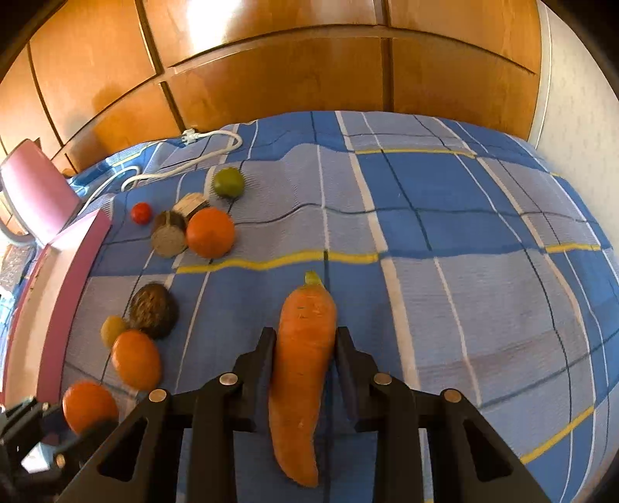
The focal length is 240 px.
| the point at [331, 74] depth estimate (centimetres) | 29.3 |
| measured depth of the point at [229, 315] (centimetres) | 14.5 |
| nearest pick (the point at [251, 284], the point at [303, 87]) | point at [251, 284] |
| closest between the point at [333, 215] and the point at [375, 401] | point at [375, 401] |
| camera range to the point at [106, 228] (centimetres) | 23.5 |
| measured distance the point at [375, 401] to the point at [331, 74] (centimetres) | 43.2 |
